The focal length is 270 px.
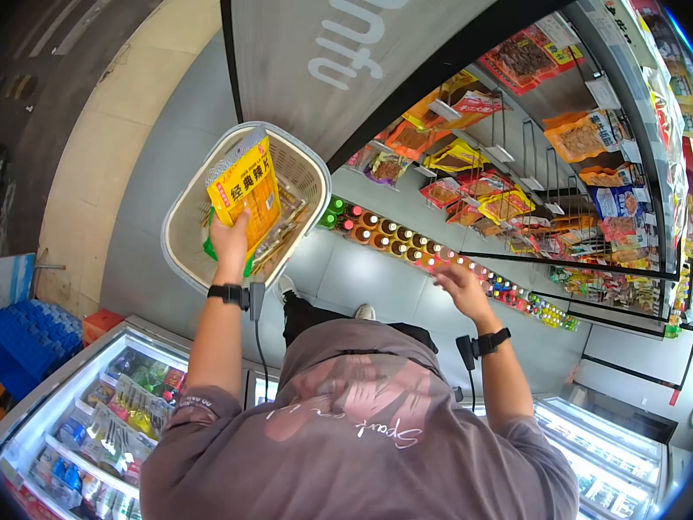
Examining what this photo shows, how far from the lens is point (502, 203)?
3.578ft

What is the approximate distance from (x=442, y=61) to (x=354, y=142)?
36.9 cm

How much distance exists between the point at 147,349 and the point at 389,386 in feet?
4.109

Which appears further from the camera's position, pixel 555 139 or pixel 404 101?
pixel 555 139

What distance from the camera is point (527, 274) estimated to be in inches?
72.73

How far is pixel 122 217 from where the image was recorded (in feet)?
4.686

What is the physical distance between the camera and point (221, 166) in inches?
14.84

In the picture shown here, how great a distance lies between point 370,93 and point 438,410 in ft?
1.596

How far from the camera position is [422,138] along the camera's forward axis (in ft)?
2.974

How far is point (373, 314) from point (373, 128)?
1.124 metres

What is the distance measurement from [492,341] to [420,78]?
0.441 metres

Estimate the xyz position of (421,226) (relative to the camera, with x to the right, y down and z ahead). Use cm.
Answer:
(40.9, -17.8, 140.1)

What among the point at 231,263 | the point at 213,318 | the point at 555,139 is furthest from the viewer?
the point at 555,139

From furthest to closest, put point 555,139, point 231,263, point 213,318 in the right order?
point 555,139 > point 231,263 > point 213,318

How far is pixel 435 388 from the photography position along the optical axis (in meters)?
0.341

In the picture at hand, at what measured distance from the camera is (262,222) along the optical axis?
53.6 cm

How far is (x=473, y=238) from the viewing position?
1534mm

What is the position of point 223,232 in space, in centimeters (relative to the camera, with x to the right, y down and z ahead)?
(-22.0, -4.9, 43.9)

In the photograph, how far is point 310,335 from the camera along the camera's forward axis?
58.1 centimetres

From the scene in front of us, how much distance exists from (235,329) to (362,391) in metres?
0.230

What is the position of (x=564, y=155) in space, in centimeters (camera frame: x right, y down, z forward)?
(67.1, -31.4, 56.0)
